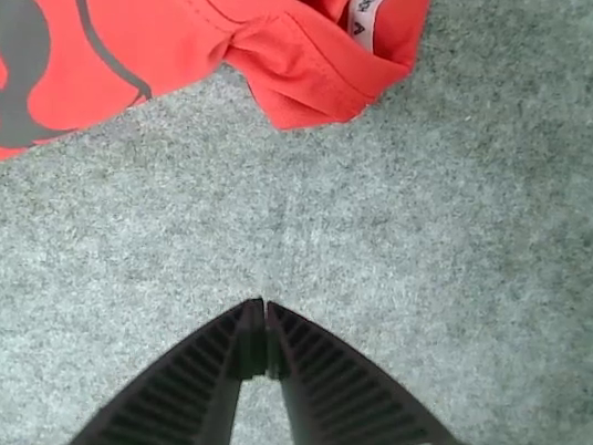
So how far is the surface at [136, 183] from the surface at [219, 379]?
Best guess: 0.137 meters.
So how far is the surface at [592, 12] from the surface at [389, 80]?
Best guess: 0.086 meters.
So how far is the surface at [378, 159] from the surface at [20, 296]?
Best guess: 0.175 meters.
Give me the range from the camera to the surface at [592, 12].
The depth is 0.196 meters.
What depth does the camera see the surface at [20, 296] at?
It's roughly 0.232 meters from the lens.
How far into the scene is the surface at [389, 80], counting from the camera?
Somewhere near 0.188 meters.
